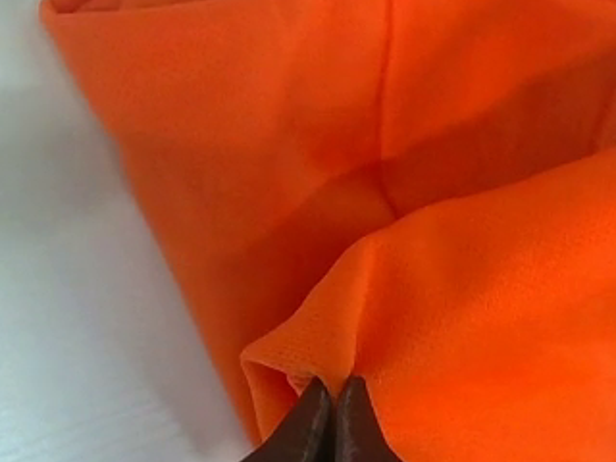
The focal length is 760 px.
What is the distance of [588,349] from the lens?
6.64 inches

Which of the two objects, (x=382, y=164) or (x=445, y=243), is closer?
(x=445, y=243)

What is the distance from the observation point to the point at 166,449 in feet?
0.691

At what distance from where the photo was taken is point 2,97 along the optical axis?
0.584 ft

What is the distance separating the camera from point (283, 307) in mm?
204

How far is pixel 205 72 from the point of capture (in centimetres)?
18.4

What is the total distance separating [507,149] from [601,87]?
4.7 centimetres

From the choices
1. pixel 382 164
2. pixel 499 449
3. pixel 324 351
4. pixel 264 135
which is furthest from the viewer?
pixel 382 164

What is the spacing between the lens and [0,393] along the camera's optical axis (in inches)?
7.34

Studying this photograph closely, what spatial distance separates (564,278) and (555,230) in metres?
0.010

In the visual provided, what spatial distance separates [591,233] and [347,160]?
0.078 metres

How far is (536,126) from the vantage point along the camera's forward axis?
0.243 metres

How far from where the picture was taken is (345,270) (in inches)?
6.07

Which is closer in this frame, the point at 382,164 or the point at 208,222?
the point at 208,222

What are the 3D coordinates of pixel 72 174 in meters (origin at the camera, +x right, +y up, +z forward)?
(-0.056, 0.013, 0.188)

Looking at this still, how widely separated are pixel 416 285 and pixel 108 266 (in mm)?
85

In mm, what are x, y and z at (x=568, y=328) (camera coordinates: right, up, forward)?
(58, -21, 162)

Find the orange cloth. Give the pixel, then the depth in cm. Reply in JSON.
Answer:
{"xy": [599, 299], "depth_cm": 16.1}
